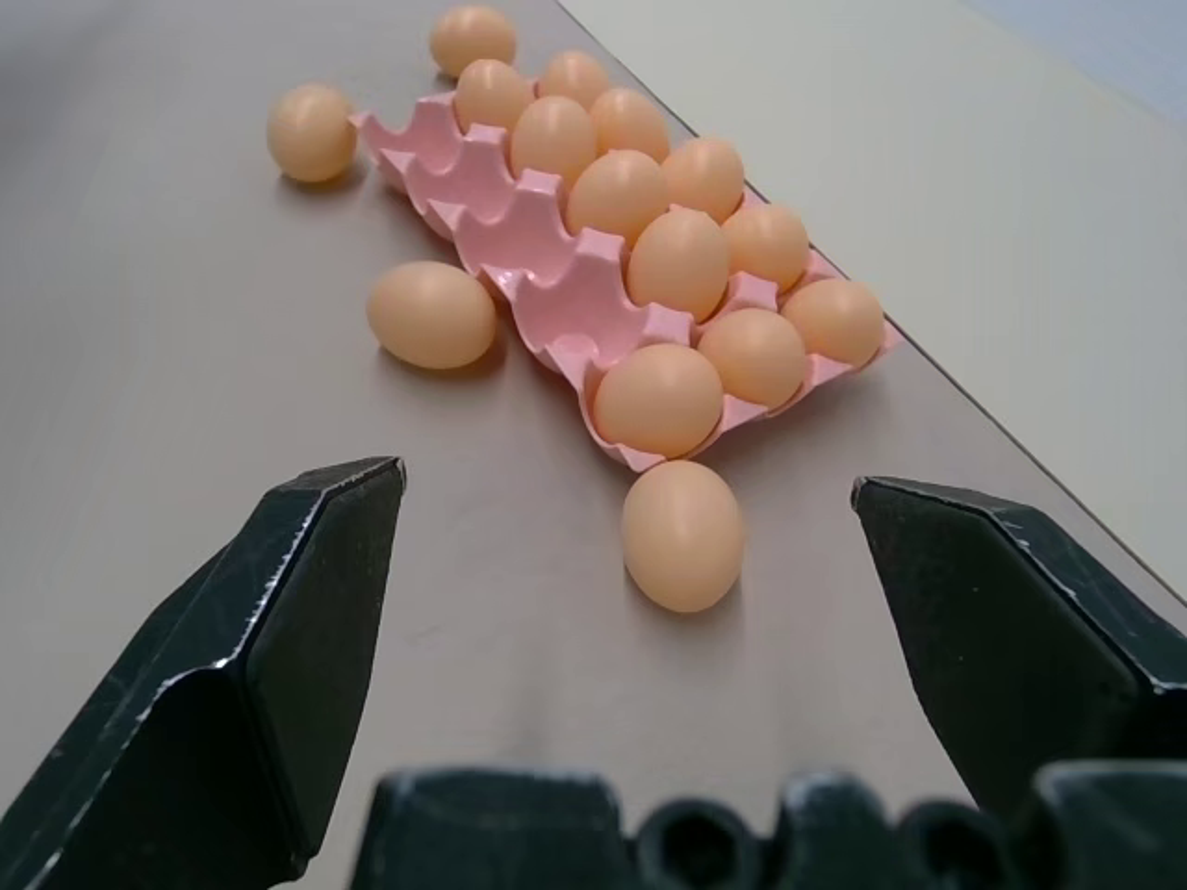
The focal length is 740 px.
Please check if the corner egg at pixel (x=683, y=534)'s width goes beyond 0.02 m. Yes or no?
yes
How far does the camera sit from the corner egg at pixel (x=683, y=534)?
213 mm
